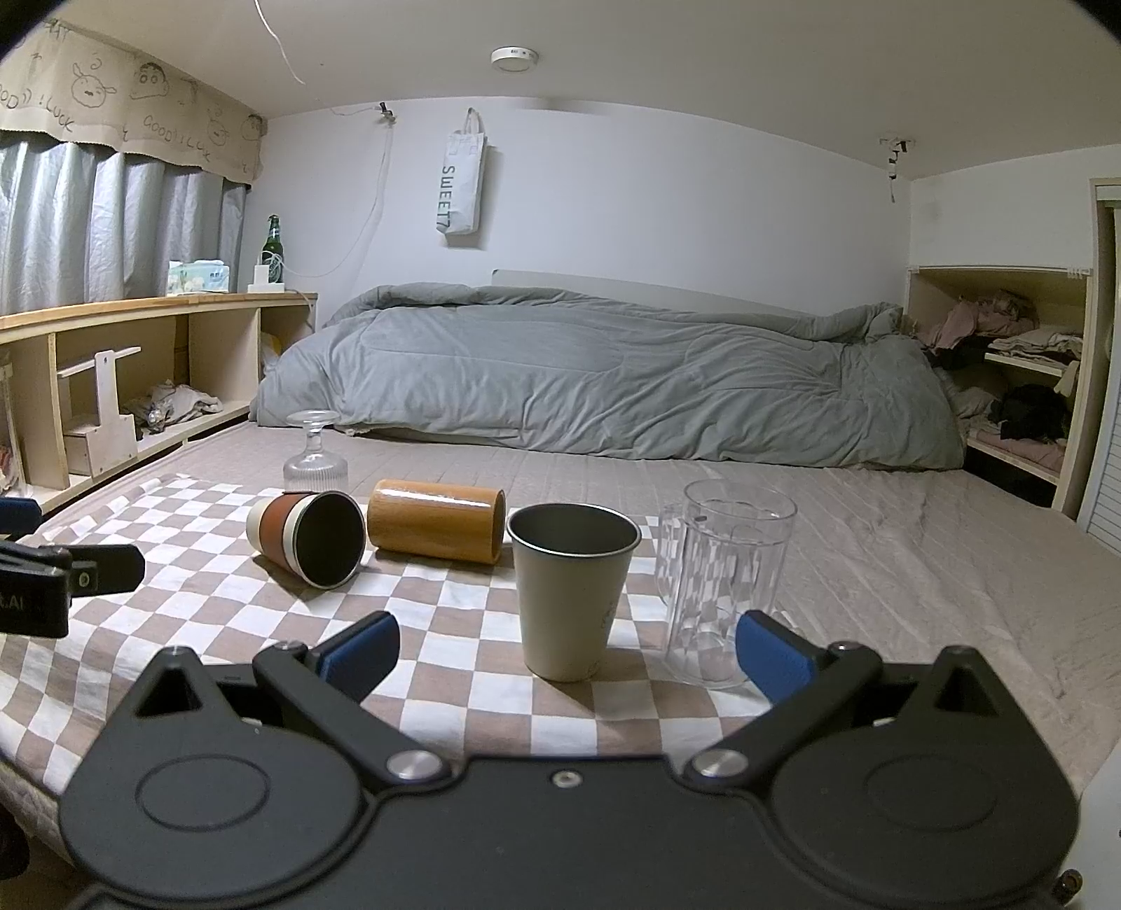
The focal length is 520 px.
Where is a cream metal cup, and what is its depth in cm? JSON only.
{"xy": [572, 589], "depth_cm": 29.9}
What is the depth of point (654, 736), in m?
0.288
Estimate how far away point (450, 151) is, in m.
1.205
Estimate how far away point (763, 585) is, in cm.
31.1
